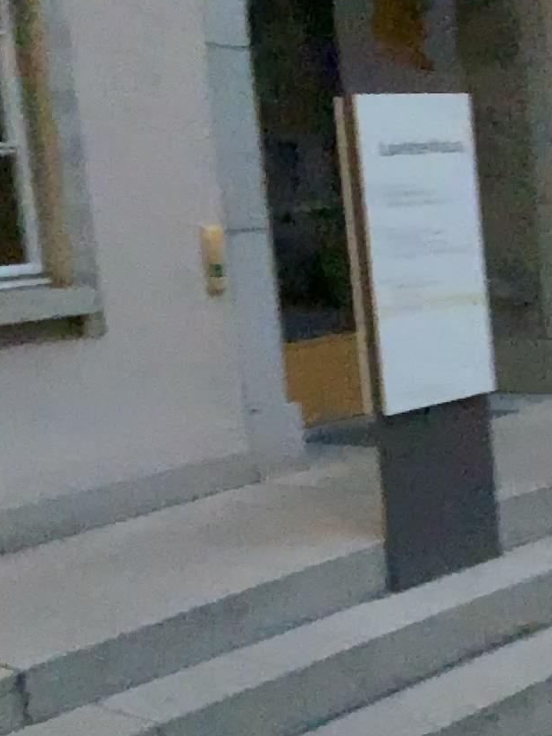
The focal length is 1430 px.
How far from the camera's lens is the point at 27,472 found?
493 centimetres

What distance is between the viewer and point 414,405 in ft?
14.1

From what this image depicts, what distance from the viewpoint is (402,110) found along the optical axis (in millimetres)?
4279

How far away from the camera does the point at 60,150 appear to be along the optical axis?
4.99 m

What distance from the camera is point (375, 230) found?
4.22m

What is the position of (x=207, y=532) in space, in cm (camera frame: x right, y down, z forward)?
(-22, 53, 465)

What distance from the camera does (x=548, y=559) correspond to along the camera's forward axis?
14.4 feet

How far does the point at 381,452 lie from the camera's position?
4.32 metres

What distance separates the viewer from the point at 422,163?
4.32 meters

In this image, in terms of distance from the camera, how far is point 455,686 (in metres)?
3.87
